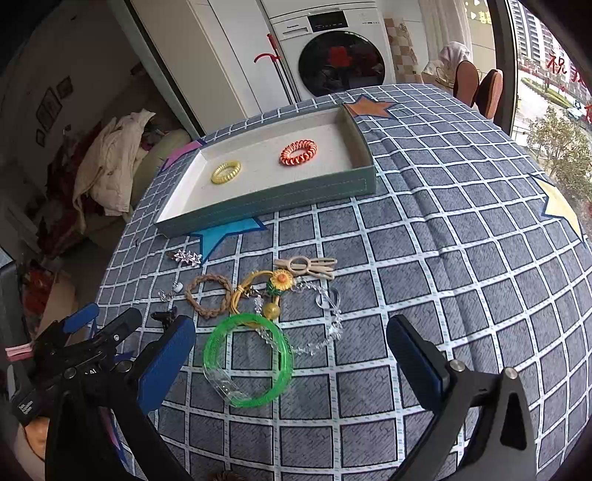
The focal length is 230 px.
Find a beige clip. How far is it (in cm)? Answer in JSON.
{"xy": [317, 266], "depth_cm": 19.6}
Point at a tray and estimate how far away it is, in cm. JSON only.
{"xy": [225, 206], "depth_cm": 24.8}
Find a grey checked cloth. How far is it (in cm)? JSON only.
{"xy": [453, 246], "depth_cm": 16.3}
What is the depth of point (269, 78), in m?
1.059
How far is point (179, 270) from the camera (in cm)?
25.6
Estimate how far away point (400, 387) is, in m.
0.121
